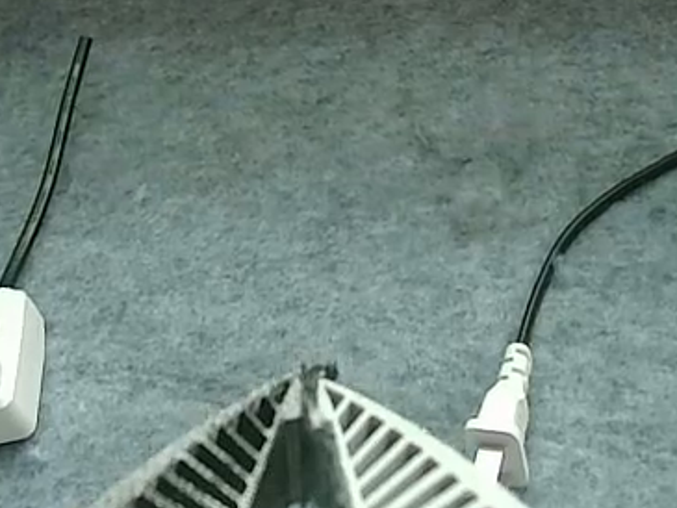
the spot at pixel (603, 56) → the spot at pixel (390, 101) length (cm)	9
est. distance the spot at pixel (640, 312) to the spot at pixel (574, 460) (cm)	5
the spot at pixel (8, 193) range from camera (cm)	33
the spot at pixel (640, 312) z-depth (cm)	25
